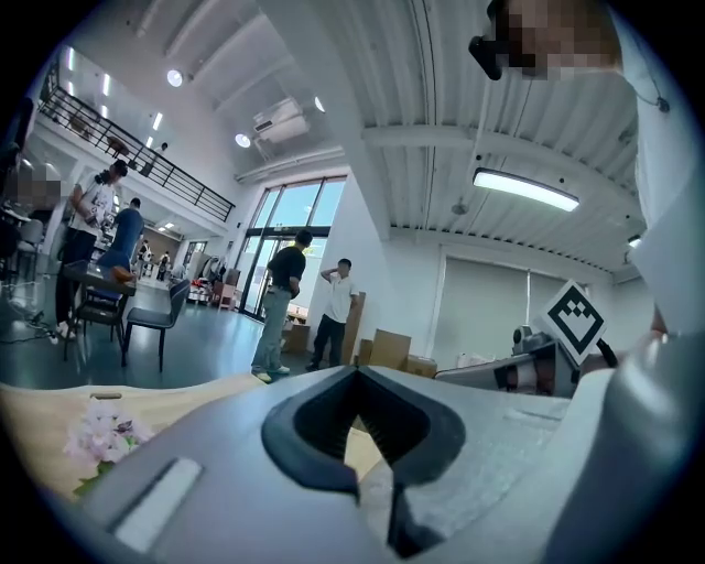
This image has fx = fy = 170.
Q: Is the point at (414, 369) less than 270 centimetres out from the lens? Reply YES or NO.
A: YES
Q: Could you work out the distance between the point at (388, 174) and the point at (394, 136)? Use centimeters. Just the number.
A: 65
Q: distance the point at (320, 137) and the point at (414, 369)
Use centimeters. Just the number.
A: 561
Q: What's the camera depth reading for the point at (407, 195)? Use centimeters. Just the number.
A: 205
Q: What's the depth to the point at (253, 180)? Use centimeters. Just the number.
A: 477
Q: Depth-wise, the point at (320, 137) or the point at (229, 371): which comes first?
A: point at (229, 371)
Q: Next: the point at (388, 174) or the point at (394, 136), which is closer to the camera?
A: point at (394, 136)
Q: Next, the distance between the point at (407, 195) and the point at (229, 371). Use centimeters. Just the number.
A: 298
